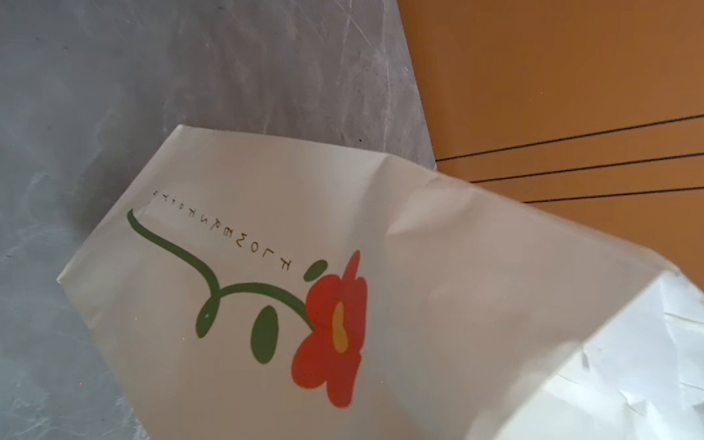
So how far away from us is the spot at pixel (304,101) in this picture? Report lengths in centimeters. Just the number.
45.4
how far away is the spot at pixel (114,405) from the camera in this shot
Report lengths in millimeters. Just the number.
307
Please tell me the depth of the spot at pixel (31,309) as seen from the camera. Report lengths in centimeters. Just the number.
27.5
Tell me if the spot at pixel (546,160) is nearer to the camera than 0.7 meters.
Yes
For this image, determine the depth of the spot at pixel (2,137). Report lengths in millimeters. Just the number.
269
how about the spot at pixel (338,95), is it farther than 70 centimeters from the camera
No
